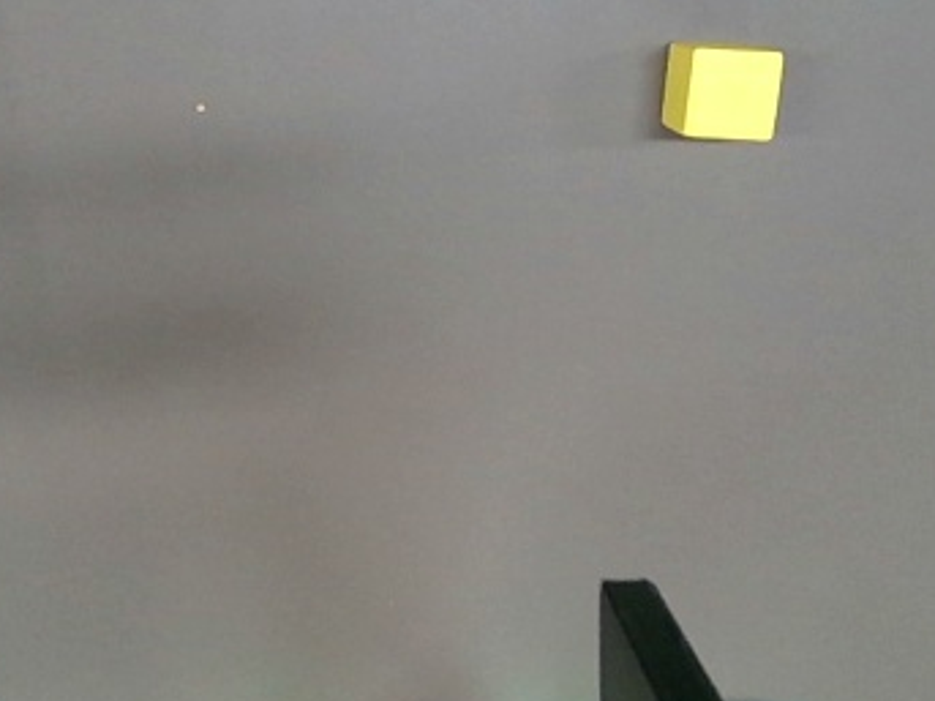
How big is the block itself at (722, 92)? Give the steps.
Physical span ≈ 5.9 cm
Opposite edges: (667, 88), (778, 96)
Span in the image = √((778 − 667)² + (96 − 88)²) = 111 px
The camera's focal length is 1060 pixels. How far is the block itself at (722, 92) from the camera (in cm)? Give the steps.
Depth = focal length × physical span / span in the image = 1060 × 5.9 / 111 = 56.3 cm
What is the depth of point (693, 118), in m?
0.58
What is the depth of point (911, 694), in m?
0.71
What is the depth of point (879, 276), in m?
0.64
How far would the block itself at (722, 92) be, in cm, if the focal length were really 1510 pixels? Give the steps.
Depth = focal length × physical span / span in the image = 1510 × 5.9 / 111 = 80.3 cm
